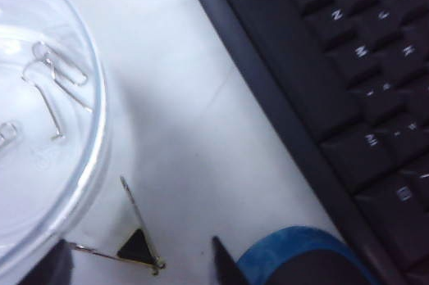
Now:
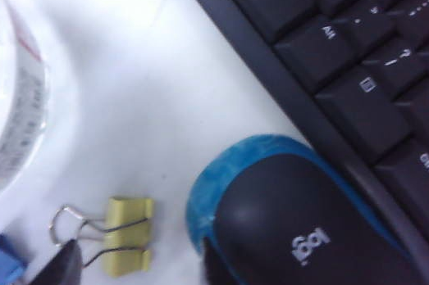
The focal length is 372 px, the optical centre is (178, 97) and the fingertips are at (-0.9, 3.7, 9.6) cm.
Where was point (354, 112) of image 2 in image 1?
[391, 218]
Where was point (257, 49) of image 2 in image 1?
[304, 145]
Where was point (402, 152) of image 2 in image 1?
out of view
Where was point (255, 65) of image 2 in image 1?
[300, 159]
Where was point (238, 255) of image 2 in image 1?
out of view
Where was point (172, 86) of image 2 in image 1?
[219, 165]
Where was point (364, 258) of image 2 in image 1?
out of view
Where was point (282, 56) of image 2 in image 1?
[327, 155]
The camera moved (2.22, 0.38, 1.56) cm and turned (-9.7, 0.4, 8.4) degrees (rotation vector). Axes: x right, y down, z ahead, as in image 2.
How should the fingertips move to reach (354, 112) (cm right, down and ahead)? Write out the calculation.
Match in image 1: (391, 218)
Lens distortion: small
With the camera's turn undone = (391, 218) rotated by (9.7, -0.4, -8.4) degrees = (391, 121)
Parallax in x = 391 - 354 = 37 px
Pixels from centre = 391 - 178 = 213 px
Depth = (focal length * move right - pixels from centre * move ahead) / parallax = (372 * 2.22 - 213 * 1.56) / 37 = (825.84 - 332.28) / 37 = 493.56 / 37 = 13.3 cm
Right of the camera = (x - centre x) * depth / focal length = (354 - 178) * 13.3 / 372 = 6.3 cm
Down from the camera = (y - centre y) * depth / focal length = (112 - 97) * 13.3 / 372 = 0.5 cm
Offset = (right, down, depth) - fingertips = (6.3, 0.5, 13.3) - (-0.9, 3.7, 9.6) = (7.2, -3.2, 3.7) cm
Between the fingers? no
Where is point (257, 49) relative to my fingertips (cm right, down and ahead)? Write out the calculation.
Match in image 1: (304, 145)
Lens distortion: small
With the camera's turn undone = (304, 145) rotated by (9.7, -0.4, -8.4) degrees = (302, 63)
Parallax in x = 302 - 257 = 45 px
Pixels from centre = 302 - 178 = 124 px
Depth = (focal length * move right - pixels from centre * move ahead) / parallax = (372 * 2.22 - 124 * 1.56) / 45 = (825.84 - 193.44) / 45 = 632.4 / 45 = 14.1 cm
Right of the camera = (x - centre x) * depth / focal length = (257 - 178) * 14.1 / 372 = 3.0 cm
Down from the camera = (y - centre y) * depth / focal length = (49 - 97) * 14.1 / 372 = -1.8 cm
Offset = (right, down, depth) - fingertips = (3.0, -1.8, 14.1) - (-0.9, 3.7, 9.6) = (3.9, -5.5, 4.5) cm
Between the fingers? no
